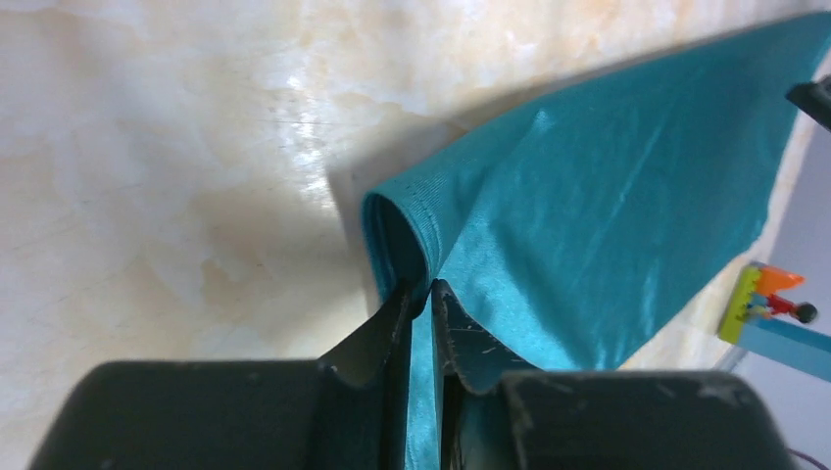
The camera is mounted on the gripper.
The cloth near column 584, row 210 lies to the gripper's right.
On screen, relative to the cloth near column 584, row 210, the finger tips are lower.
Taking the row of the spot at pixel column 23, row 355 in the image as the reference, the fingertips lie above it.
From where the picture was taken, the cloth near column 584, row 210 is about 22.9 centimeters away.
